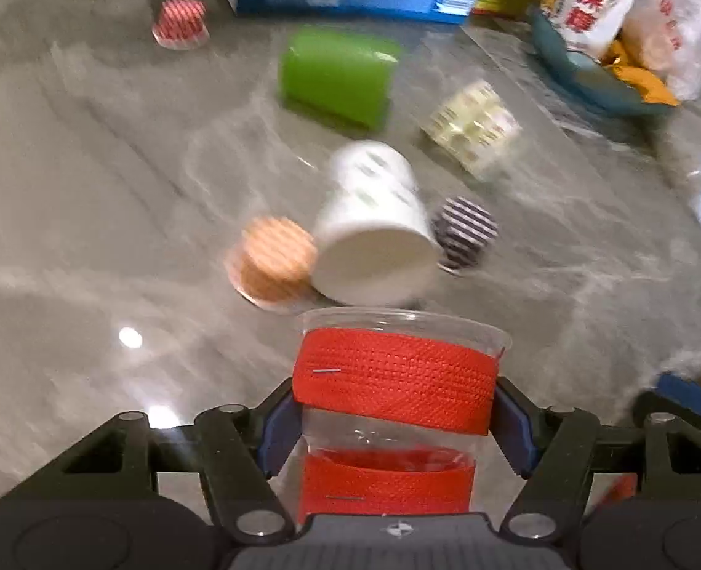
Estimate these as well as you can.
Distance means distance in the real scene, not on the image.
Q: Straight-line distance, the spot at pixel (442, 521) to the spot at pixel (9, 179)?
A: 317mm
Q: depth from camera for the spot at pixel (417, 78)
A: 413mm
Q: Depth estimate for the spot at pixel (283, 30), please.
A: 393mm
